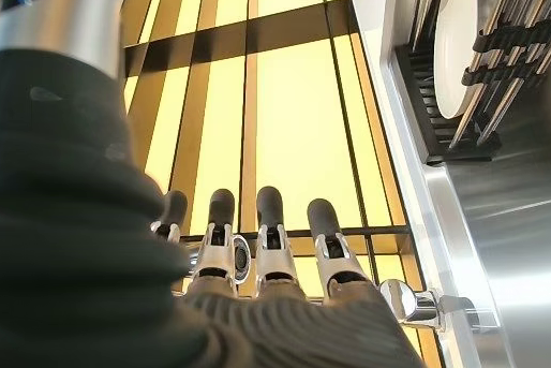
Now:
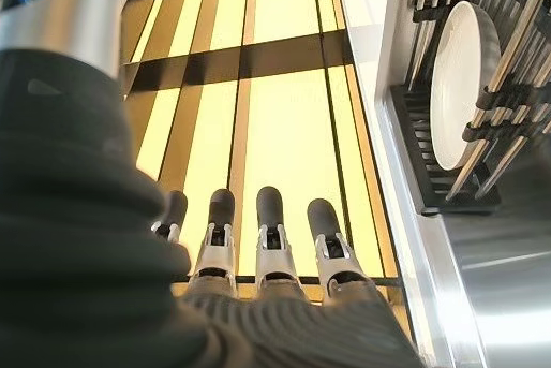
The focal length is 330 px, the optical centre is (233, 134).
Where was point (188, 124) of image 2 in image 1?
[198, 101]
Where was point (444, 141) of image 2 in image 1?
[446, 91]
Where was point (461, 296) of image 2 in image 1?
[464, 233]
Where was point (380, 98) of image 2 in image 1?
[385, 60]
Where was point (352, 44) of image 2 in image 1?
[356, 12]
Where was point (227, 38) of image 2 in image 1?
[232, 12]
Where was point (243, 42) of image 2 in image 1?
[249, 16]
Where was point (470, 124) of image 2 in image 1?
[468, 69]
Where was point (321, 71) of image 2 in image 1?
[326, 41]
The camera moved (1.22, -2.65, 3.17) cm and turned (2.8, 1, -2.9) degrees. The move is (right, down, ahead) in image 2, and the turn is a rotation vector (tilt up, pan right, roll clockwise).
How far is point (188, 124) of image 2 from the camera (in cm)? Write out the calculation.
In image 1: (198, 101)
Lens distortion: small
With the camera's turn undone = (198, 101) rotated by (-2.8, -1, 2.9) degrees = (194, 115)
Disparity in y = 115 - 124 = -9 px, too small to triangulate
Depth: about 85.9 cm
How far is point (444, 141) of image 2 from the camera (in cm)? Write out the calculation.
In image 1: (446, 91)
Lens distortion: too large to triangulate
Depth: about 44.0 cm
